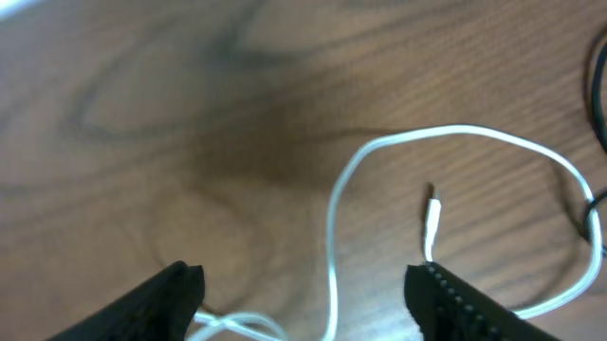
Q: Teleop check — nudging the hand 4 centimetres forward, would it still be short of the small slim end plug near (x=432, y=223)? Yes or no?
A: Yes
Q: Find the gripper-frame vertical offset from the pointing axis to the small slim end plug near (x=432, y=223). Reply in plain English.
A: In gripper coordinates, the vertical correction needed to align with the small slim end plug near (x=432, y=223) is 4.0 centimetres down.
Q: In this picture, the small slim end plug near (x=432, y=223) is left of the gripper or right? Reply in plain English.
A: In the photo, the small slim end plug near (x=432, y=223) is found to the right of the gripper.
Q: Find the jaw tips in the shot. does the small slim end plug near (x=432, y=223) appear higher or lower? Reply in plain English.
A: In the shot, the small slim end plug near (x=432, y=223) appears higher than the jaw tips.
